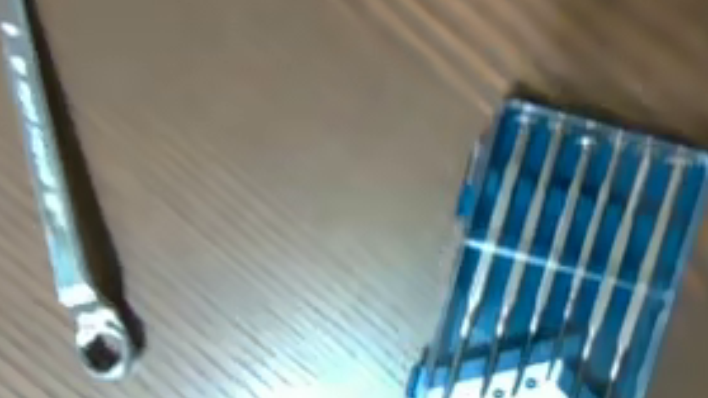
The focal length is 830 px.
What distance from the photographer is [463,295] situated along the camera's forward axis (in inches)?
10.63

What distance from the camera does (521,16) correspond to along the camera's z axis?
0.27 meters

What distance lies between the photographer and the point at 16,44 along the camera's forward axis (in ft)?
0.96

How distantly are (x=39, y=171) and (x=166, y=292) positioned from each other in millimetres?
57

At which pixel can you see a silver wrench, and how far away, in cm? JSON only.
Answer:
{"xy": [41, 120], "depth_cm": 29.3}

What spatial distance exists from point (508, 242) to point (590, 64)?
0.06 m

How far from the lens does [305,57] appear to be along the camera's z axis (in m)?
0.28

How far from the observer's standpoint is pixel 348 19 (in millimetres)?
276

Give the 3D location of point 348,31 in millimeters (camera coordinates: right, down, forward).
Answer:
(0, -54, 277)

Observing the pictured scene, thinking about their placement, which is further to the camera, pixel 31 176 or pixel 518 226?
pixel 31 176

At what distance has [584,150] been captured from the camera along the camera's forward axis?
256 millimetres

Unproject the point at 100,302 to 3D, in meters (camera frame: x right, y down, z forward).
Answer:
(-0.084, 0.036, 0.291)

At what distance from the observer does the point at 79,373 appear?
0.995ft

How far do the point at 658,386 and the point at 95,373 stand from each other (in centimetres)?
19.2

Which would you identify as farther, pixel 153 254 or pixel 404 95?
pixel 153 254

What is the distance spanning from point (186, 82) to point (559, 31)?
12.3 cm

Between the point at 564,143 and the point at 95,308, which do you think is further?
the point at 95,308

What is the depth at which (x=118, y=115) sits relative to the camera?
0.29m
